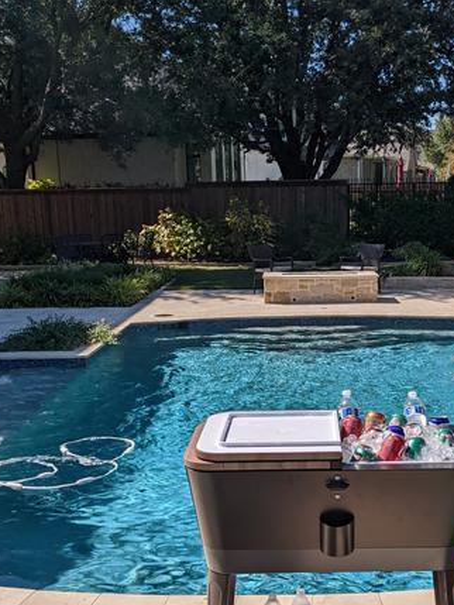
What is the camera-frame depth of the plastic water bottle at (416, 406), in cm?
367.0
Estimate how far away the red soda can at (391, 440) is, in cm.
326.0
